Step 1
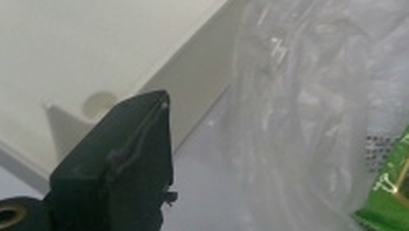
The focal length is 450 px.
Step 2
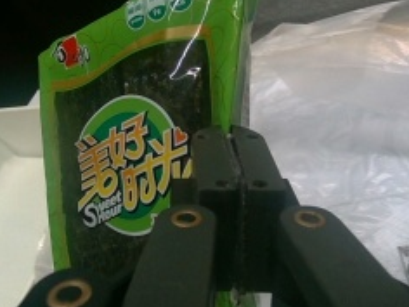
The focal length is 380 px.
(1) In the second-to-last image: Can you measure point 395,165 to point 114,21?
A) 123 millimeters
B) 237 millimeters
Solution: B
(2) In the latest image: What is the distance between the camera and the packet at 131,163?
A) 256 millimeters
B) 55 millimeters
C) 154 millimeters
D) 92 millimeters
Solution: C
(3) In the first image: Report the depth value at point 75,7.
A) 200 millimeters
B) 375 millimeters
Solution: B
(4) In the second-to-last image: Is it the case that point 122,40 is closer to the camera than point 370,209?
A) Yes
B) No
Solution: B
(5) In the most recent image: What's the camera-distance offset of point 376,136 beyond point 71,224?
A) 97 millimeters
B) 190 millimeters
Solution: A
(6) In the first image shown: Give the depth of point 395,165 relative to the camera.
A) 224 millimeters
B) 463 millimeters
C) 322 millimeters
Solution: A
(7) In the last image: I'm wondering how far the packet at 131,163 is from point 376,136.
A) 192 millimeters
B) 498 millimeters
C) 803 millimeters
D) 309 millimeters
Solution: A
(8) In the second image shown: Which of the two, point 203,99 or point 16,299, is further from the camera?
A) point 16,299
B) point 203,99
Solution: A
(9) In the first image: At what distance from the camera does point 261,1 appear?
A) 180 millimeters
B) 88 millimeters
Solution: A
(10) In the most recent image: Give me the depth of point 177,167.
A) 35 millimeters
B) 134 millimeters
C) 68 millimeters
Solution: B
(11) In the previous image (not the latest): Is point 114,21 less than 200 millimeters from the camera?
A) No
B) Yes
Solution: A
